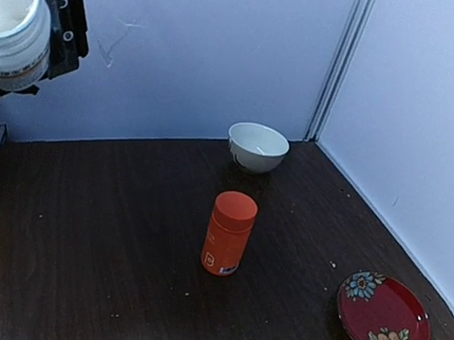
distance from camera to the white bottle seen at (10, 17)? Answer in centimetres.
8.3cm
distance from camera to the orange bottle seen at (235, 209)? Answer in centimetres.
41.9cm
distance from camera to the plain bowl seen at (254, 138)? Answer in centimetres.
69.8cm
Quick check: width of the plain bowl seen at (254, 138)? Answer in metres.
0.110m
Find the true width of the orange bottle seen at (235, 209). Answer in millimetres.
49mm
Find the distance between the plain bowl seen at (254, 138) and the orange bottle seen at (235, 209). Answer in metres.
0.312m
